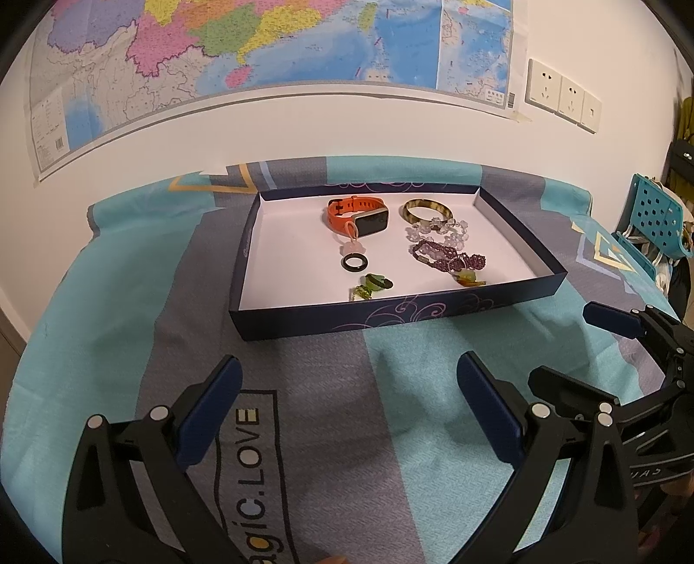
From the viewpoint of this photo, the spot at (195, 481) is 9.8 cm away.
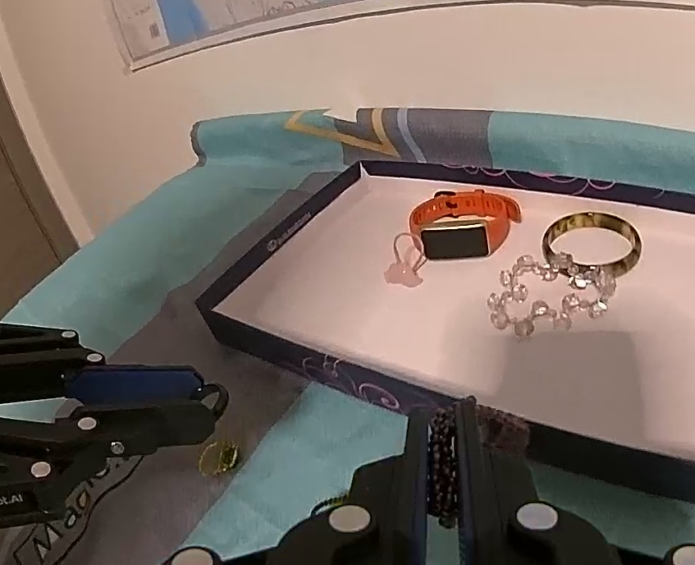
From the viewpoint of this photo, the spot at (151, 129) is 78.4 cm away.
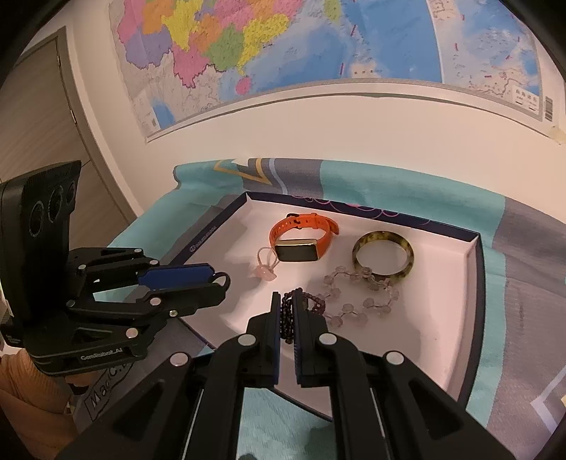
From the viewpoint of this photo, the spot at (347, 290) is 17.9 cm away.
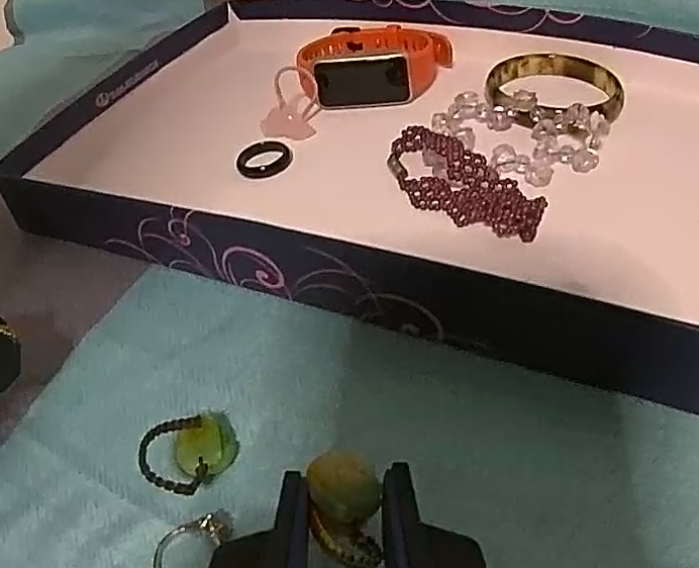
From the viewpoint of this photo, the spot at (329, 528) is 11.6 cm away.
